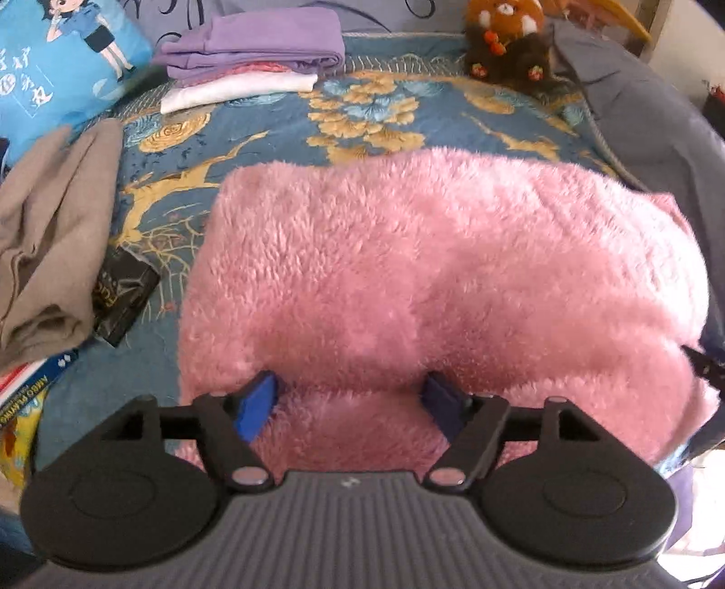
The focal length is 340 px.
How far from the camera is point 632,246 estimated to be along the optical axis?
187 mm

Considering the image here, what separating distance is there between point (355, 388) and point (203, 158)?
31.8 cm

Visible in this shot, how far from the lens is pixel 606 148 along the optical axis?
403 mm

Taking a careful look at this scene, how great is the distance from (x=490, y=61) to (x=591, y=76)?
0.20 metres

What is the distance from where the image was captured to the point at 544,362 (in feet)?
0.49

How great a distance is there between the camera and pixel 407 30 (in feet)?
1.55

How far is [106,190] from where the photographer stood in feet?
0.87

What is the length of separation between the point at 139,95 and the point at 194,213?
14.42 inches

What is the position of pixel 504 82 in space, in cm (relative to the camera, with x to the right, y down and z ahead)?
(27.6, -38.5, 46.9)

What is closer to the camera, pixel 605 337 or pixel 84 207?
pixel 605 337

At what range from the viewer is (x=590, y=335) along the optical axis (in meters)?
0.15

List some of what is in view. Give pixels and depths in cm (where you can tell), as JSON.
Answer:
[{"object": "plush toy", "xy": [507, 41], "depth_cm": 42.1}, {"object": "blue cushion", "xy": [54, 63]}, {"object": "grey garment", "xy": [49, 236]}, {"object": "pink fleece", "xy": [444, 271]}, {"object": "bed", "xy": [281, 132], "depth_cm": 35.9}]

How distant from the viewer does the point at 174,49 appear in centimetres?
32.8

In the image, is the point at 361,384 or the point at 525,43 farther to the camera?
the point at 525,43

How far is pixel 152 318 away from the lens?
0.24m

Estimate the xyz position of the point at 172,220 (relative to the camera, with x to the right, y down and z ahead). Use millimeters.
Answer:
(-170, -72, 283)

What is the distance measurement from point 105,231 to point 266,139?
206 millimetres

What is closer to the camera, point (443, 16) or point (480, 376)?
point (480, 376)
